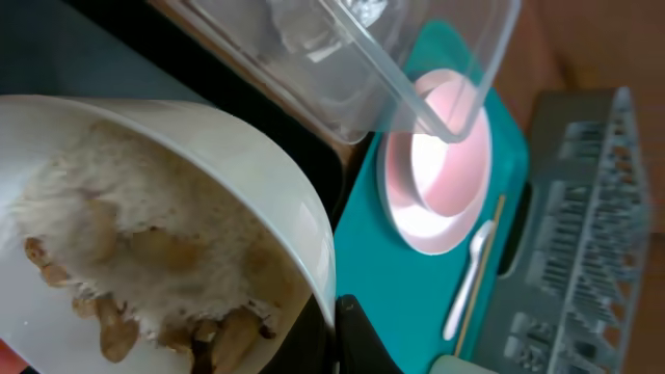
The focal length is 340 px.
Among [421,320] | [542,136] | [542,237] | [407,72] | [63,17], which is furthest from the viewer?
[542,136]

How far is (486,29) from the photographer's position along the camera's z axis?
237mm

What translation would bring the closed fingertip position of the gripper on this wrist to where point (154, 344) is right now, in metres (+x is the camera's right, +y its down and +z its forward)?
(-0.066, 0.025, 0.030)

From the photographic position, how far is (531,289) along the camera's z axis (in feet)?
1.414

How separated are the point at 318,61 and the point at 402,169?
0.435 feet

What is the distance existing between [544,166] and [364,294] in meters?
0.353

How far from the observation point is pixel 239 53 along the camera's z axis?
0.694ft

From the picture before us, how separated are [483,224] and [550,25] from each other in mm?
349

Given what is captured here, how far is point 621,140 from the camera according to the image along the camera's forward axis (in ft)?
1.894

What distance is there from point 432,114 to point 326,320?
0.475 feet

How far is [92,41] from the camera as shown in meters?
0.169

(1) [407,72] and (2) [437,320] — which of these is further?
(2) [437,320]

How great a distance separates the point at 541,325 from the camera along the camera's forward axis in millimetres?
408

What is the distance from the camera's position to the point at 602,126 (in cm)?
46.1

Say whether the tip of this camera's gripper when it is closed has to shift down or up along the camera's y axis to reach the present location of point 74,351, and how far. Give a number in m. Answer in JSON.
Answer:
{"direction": "down", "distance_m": 0.023}

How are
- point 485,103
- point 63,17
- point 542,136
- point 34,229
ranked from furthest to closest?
1. point 542,136
2. point 485,103
3. point 63,17
4. point 34,229

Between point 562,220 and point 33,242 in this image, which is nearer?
point 33,242

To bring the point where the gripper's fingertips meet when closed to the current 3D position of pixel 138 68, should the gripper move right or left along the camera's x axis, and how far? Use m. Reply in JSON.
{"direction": "left", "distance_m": 0.105}

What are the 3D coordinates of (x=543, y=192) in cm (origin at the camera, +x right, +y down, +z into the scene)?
(29.7, 0.7, 47.3)

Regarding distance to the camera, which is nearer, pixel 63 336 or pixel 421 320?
pixel 63 336

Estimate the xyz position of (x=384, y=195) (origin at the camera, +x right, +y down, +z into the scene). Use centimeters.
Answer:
(4.6, 0.7, 30.1)

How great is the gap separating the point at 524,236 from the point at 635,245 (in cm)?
51.6

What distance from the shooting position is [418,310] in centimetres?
37.2

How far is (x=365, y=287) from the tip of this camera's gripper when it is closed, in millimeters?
229

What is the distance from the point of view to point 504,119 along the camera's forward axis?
439mm

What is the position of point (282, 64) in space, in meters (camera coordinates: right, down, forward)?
(-0.034, -0.081, 0.221)

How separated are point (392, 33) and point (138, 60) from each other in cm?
21.1
